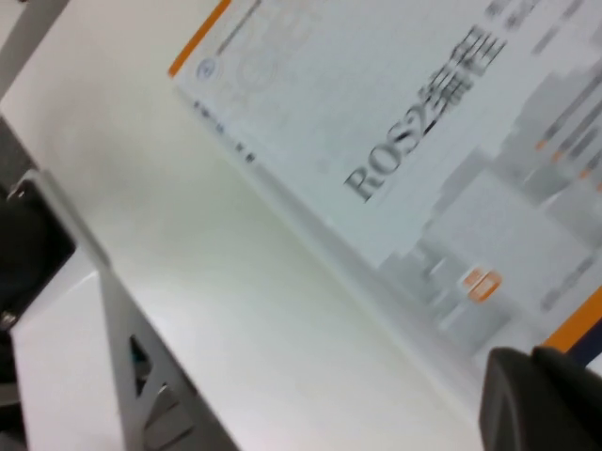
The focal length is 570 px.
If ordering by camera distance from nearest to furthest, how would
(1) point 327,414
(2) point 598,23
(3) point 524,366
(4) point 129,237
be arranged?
(3) point 524,366 → (2) point 598,23 → (1) point 327,414 → (4) point 129,237

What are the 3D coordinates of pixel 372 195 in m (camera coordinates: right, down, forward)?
(0.038, -0.022, 0.297)

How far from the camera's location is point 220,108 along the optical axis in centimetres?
34.4

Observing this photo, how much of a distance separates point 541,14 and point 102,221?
318 millimetres

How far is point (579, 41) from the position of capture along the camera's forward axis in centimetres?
26.3

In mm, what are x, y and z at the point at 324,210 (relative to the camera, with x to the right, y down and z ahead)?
(13, -15, 309)

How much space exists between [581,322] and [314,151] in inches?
6.14

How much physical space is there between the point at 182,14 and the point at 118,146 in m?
0.11

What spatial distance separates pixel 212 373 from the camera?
370 millimetres

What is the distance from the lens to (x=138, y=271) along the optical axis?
407 millimetres

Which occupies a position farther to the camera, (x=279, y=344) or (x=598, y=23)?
(x=279, y=344)

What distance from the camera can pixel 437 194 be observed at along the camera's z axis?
0.28 m

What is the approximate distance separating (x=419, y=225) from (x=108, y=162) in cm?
25.7

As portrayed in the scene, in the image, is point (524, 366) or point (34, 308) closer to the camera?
point (524, 366)

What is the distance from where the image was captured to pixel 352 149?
1.000 feet

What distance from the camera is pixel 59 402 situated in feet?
1.41

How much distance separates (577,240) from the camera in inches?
9.84

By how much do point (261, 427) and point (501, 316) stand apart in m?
0.17

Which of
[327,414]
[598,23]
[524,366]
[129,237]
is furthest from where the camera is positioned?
[129,237]

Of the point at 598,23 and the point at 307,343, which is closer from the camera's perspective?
the point at 598,23

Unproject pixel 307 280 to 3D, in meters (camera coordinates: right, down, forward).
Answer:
(0.005, 0.026, 0.346)

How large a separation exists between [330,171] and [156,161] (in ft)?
0.52

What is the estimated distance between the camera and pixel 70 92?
0.46 meters
